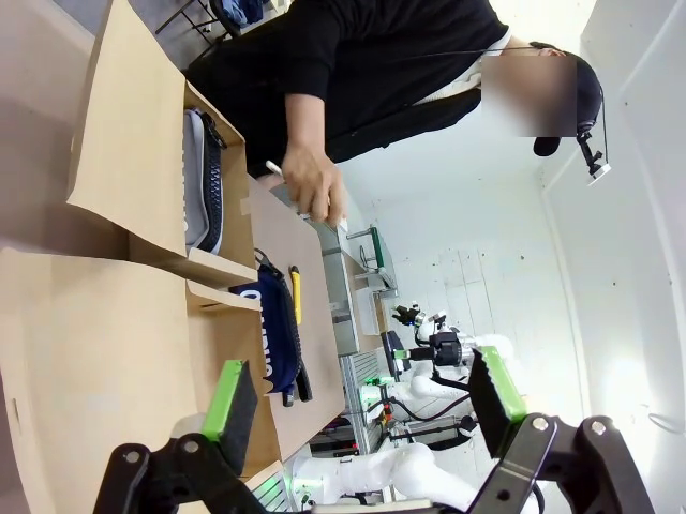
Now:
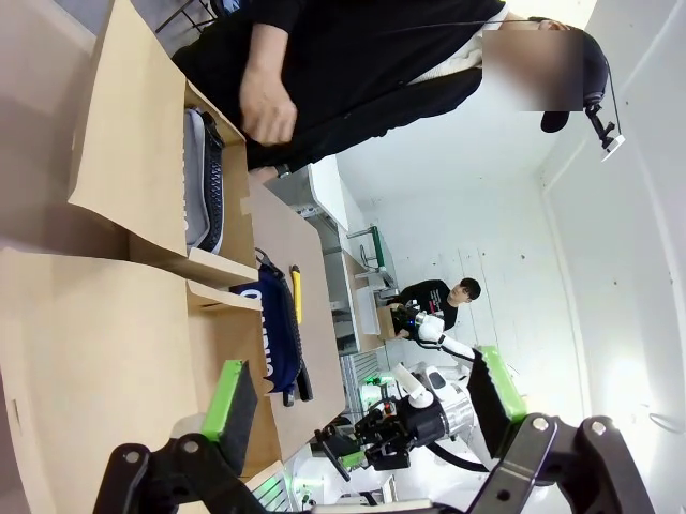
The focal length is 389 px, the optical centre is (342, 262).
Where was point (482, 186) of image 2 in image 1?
[482, 187]
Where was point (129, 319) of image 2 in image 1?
[128, 319]
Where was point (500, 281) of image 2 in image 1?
[499, 281]
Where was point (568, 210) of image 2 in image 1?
[567, 210]
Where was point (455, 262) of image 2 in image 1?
[454, 263]
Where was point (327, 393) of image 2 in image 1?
[326, 394]
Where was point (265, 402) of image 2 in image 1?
[264, 402]
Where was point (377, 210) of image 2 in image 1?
[377, 211]
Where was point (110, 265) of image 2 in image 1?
[110, 265]
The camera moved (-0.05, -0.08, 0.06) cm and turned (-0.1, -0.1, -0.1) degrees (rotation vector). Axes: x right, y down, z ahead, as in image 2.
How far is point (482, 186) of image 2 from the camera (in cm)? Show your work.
Same point in image 1: (482, 187)
Lens distortion: too large to triangulate
Depth ~ 353.3 cm
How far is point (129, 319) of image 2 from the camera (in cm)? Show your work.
Same point in image 1: (128, 319)
Lens distortion: too large to triangulate
Depth ~ 28.5 cm
